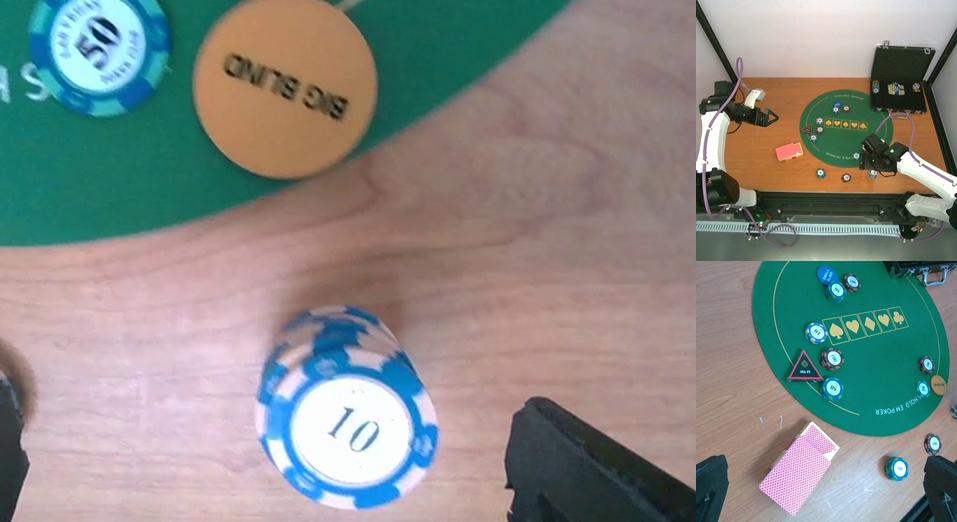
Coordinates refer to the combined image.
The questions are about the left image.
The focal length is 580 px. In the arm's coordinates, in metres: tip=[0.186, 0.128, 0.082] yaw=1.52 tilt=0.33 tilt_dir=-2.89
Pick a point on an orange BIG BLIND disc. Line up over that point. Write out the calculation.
Orange BIG BLIND disc: pixel (287, 84)
Spot straight below the gripper: (290, 333)
Error right in the picture ≈ -0.003 m
Error up in the picture ≈ 0.063 m
Picture right, in the arm's axes = (cos(yaw), sin(yaw)) = (cos(1.52), sin(1.52)) = (0.051, 0.999)
Picture up, in the arm's axes = (-sin(yaw), cos(yaw)) = (-0.999, 0.051)
Move = error right · picture right + error up · picture up = -0.003 · (0.051, 0.999) + 0.063 · (-0.999, 0.051) = (-0.063, 0.000) m
Goal = tip + move = (0.186, 0.128) + (-0.063, 0.000) = (0.123, 0.128) m
Length of the move = √((-0.063)² + 0.000²) = 0.063 m
Lined up already (within 0.02 m)? 0.063 ≥ 0.02, so no
